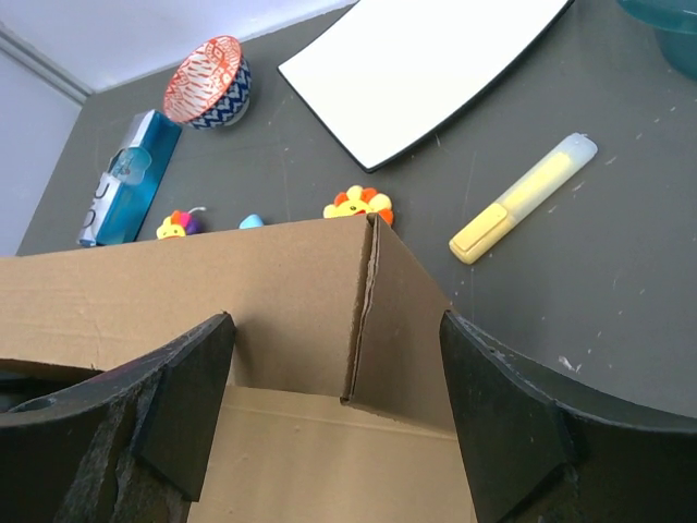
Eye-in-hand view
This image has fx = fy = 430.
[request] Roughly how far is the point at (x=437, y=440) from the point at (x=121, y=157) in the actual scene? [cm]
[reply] 48.5 cm
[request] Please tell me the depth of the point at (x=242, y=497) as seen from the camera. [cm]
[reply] That's 32.5 cm.
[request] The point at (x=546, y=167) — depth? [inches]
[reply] About 11.6 in from the camera.
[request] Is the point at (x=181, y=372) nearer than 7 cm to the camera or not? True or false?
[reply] False.
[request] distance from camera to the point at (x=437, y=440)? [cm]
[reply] 27.5 cm or so.
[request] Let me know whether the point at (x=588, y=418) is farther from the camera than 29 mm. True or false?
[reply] True.
